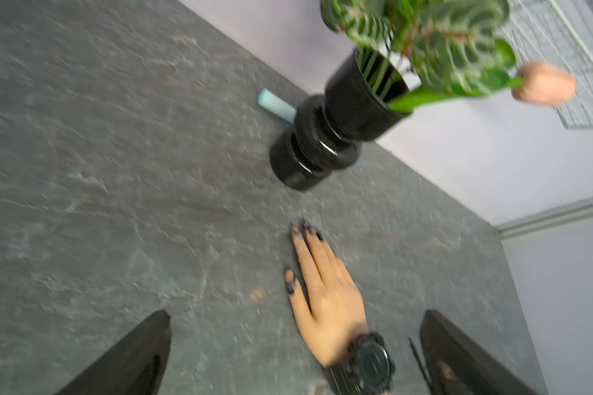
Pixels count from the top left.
State the gripper-frame displacement from the fingertips to the black ribbed vase near (343, 118).
A. 5.8 cm to the right, 2.0 cm up, 21.1 cm forward B. 5.8 cm to the left, 2.0 cm up, 21.1 cm forward
=> A
State the gripper-frame displacement from the fingertips to the black watch near (363, 374).
A. 7.2 cm to the right, 18.6 cm down, 8.0 cm forward B. 7.2 cm to the left, 18.6 cm up, 8.0 cm forward C. 7.2 cm to the right, 18.6 cm up, 8.0 cm forward D. 7.2 cm to the left, 18.6 cm down, 8.0 cm forward
=> A
